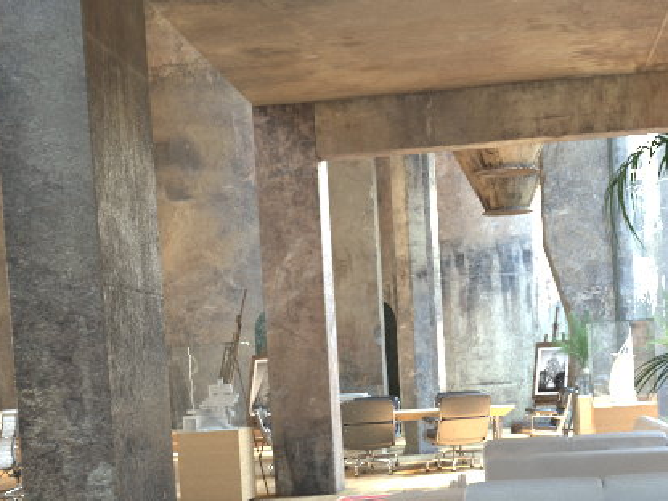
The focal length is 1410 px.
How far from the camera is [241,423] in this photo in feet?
97.0

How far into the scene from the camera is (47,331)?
6.42m

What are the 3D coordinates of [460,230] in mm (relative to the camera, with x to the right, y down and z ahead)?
(2397, -346, 27362)

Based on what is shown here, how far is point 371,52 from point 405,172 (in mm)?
7938

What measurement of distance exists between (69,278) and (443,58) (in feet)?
22.4

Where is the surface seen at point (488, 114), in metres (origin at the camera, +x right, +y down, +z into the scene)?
(1.48, -1.27, 13.97)

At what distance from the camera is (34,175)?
6.49 m

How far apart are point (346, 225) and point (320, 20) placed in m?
10.1

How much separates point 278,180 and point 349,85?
49.0 inches

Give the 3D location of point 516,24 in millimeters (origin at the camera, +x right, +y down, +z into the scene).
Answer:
(1439, -1748, 11649)

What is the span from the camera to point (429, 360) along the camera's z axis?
20.1 m

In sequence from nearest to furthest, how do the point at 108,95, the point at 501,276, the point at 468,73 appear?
the point at 108,95, the point at 468,73, the point at 501,276

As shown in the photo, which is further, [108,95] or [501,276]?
[501,276]

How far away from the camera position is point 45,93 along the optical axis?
6509 mm

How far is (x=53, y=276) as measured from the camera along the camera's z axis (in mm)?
6437

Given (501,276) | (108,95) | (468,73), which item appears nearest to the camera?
(108,95)

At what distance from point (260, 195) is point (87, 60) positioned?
7710mm

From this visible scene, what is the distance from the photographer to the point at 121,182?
6.89 metres

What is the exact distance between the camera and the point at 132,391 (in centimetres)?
675

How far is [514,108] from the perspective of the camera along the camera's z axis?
1395 cm

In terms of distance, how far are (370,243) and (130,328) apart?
14309mm

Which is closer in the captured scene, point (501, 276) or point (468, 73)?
point (468, 73)
